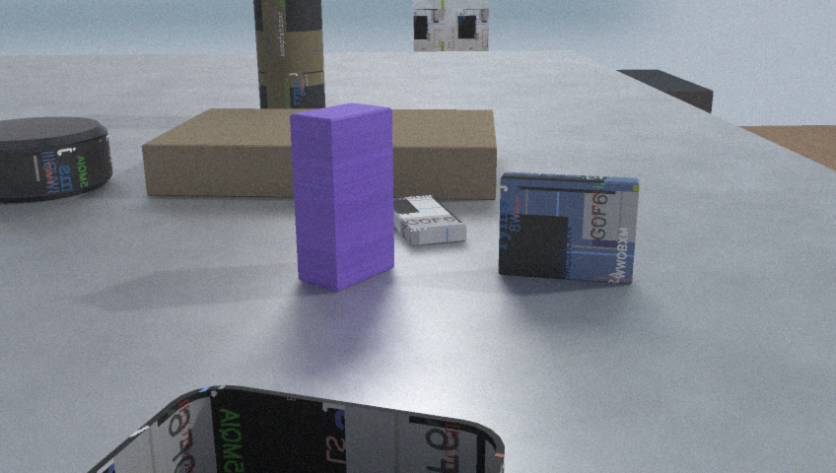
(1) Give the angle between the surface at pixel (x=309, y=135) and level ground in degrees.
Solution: 90
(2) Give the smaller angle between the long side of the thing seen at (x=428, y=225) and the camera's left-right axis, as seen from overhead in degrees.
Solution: 75
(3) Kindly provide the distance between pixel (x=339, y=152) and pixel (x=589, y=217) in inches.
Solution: 4
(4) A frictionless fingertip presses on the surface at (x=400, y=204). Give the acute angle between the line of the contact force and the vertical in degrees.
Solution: 0
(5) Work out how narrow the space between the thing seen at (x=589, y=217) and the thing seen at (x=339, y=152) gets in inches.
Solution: 2
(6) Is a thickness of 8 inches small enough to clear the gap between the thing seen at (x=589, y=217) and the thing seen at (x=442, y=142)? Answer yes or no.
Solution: no
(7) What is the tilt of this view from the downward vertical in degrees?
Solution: 72
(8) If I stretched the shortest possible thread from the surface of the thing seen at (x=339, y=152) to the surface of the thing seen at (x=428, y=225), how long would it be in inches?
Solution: 1
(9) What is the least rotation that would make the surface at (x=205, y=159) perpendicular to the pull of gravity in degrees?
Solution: 90
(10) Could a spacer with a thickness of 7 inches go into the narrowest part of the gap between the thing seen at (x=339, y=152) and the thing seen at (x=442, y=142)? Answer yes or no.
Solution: no
